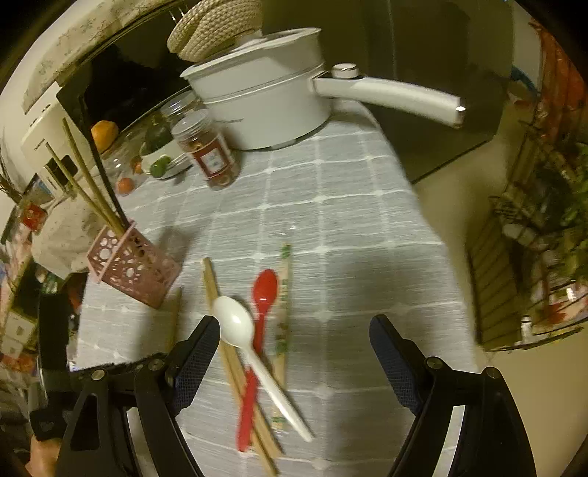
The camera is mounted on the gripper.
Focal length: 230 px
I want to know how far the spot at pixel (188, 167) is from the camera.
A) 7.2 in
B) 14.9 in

B) 14.9 in

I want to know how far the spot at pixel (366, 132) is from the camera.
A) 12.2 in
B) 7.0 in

A) 12.2 in

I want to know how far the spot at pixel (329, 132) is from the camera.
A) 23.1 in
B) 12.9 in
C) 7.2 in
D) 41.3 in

B) 12.9 in

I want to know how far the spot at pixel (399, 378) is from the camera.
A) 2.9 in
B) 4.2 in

A) 2.9 in

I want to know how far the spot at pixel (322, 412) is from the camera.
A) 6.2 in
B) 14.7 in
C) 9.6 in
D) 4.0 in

A) 6.2 in

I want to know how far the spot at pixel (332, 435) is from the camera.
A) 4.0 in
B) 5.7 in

B) 5.7 in

